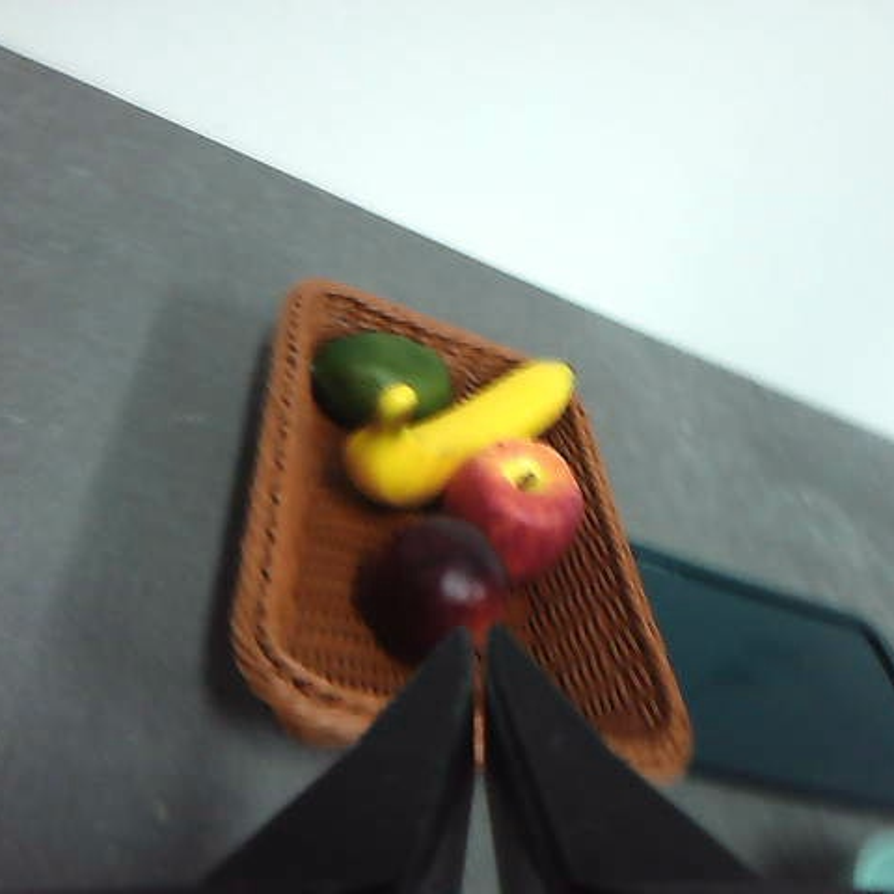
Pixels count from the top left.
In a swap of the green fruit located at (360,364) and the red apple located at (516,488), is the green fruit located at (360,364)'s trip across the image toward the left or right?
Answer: right
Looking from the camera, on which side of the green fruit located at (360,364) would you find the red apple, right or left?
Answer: right
